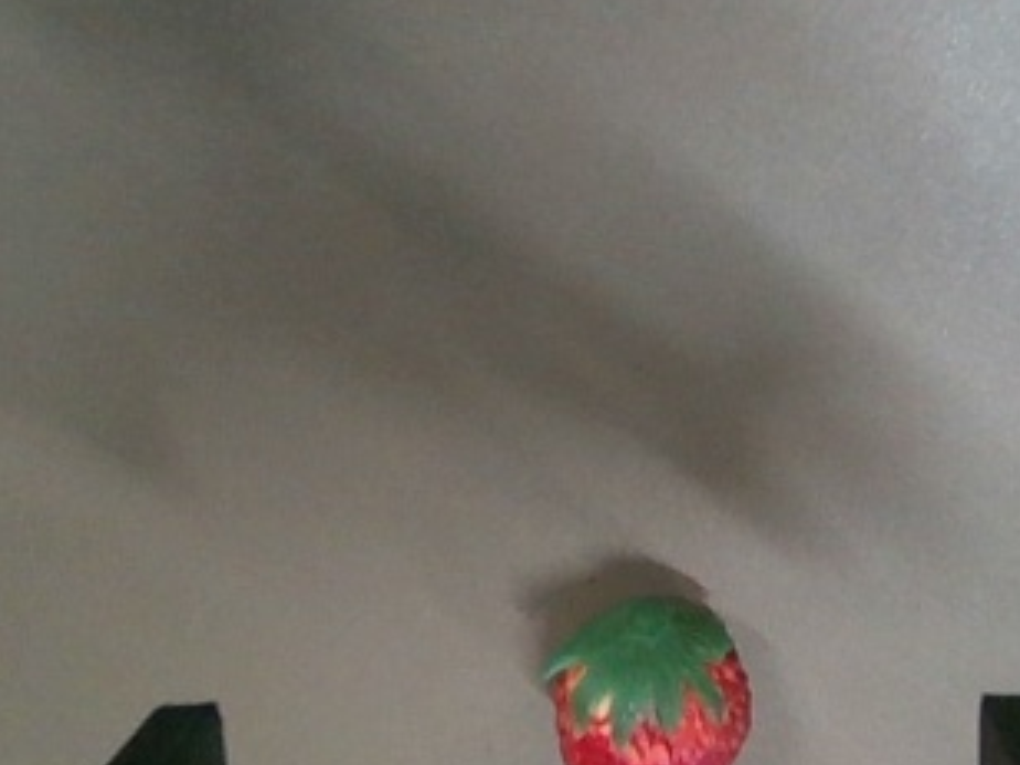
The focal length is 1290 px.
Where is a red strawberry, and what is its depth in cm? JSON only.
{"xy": [650, 683], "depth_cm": 20.1}
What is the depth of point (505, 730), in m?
0.22
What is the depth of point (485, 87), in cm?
19.0
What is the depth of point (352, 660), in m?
0.22
